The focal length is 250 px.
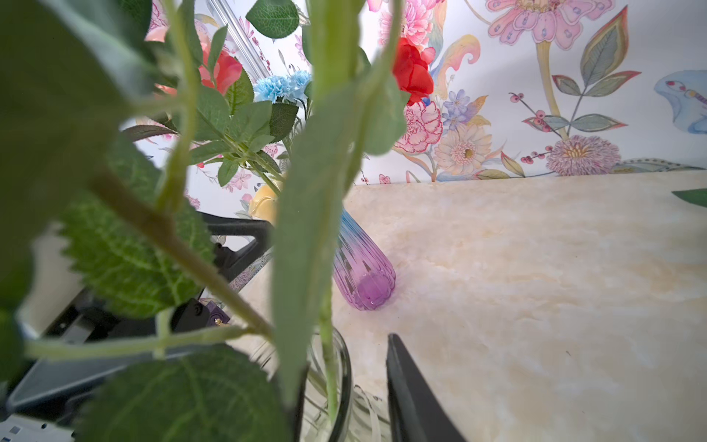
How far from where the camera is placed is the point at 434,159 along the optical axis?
1.980ft

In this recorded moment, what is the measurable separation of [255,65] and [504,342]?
36.64 inches

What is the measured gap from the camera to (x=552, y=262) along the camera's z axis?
34.1 cm

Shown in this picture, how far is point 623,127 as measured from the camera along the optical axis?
360mm

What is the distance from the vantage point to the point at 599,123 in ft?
1.227

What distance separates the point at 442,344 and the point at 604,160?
382 mm

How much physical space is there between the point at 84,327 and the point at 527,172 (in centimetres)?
62.3

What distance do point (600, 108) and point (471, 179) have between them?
238 mm

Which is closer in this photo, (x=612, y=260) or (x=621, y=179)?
(x=612, y=260)

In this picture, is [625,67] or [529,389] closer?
[529,389]

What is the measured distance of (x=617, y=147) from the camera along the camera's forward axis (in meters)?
0.378

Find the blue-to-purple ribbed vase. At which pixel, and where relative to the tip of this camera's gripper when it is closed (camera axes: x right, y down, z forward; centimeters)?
(363, 275), offset (3.0, 4.9, 32.3)

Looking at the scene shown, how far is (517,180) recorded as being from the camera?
1.619 ft

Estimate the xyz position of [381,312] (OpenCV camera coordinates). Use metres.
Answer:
(0.064, 0.164, 0.434)

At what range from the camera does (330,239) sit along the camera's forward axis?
62mm

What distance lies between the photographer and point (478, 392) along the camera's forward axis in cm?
28.0

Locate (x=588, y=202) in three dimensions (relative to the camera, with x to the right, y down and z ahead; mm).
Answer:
(373, -13, 378)

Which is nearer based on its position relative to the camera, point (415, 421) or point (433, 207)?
point (415, 421)
